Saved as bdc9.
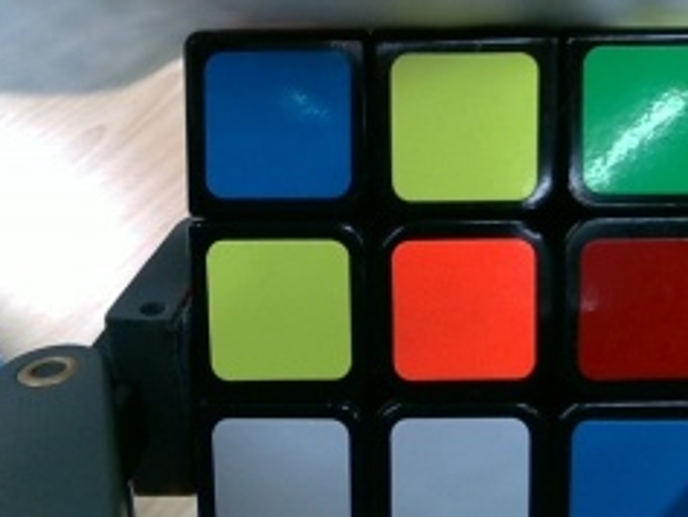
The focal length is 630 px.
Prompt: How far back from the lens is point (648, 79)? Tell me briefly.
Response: Around 64 mm.

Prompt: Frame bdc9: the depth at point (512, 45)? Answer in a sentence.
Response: It's 65 mm away.

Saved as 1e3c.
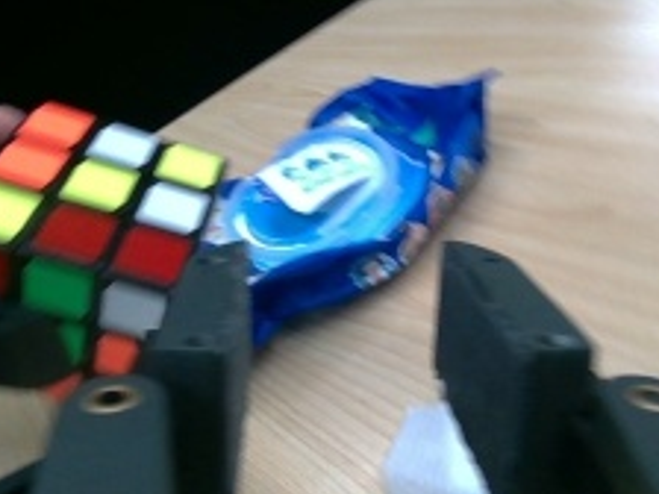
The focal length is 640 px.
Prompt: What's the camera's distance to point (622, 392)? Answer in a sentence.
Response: It's 69 mm away.

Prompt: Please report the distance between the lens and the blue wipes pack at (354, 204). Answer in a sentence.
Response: That's 327 mm.

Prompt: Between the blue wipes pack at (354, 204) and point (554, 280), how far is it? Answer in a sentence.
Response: My estimate is 104 mm.

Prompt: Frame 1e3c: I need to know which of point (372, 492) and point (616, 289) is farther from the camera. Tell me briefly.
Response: Point (616, 289), by depth.

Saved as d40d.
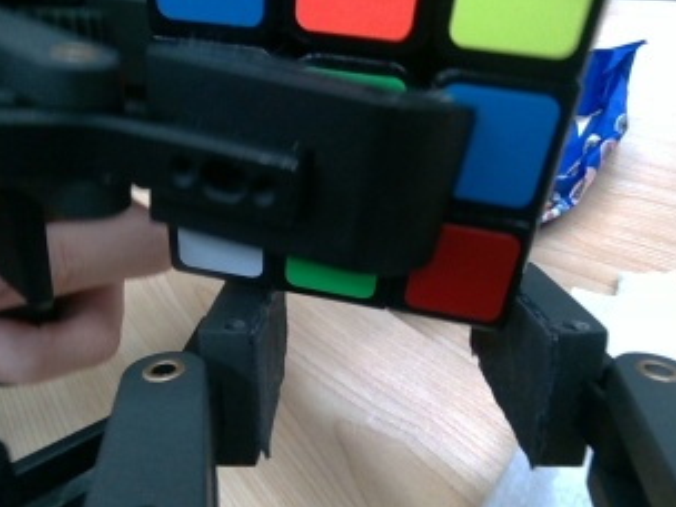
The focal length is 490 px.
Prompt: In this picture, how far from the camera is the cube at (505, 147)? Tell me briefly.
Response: Depth: 64 mm.

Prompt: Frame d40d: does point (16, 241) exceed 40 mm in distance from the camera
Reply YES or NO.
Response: YES.

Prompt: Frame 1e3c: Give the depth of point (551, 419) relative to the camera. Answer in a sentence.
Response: Its depth is about 72 mm.

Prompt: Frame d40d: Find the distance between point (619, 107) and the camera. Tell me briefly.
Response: Close to 243 mm.

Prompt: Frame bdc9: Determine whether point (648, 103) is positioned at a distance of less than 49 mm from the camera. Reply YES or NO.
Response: NO.

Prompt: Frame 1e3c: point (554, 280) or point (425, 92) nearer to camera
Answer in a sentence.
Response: That's point (554, 280).

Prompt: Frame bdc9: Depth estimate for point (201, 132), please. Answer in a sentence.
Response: That's 69 mm.

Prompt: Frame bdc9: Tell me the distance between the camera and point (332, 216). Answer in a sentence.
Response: I'd estimate 69 mm.

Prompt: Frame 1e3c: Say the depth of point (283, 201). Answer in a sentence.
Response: I'd estimate 314 mm.

